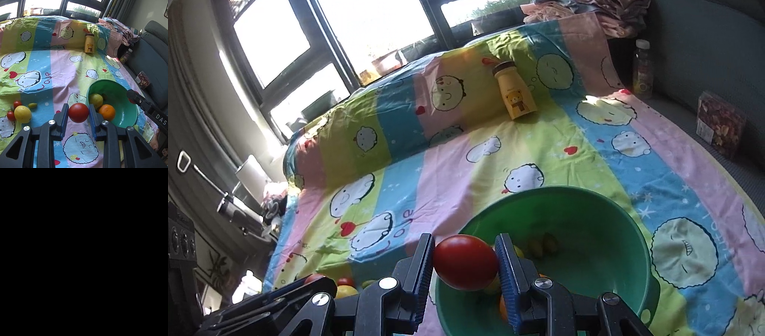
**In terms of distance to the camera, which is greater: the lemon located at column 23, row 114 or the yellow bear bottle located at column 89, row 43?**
the yellow bear bottle

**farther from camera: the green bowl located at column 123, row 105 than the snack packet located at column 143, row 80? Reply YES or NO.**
NO

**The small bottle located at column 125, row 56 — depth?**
roughly 68.2 centimeters

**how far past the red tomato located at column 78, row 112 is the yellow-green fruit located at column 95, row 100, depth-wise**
roughly 17.2 centimeters

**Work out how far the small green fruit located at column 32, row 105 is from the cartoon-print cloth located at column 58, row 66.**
roughly 21.8 centimeters

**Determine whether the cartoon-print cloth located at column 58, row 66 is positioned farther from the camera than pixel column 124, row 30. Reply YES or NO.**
NO

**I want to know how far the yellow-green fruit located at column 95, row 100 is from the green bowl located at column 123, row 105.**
roughly 14.9 centimeters

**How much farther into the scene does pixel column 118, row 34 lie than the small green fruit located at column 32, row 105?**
roughly 37.4 centimeters

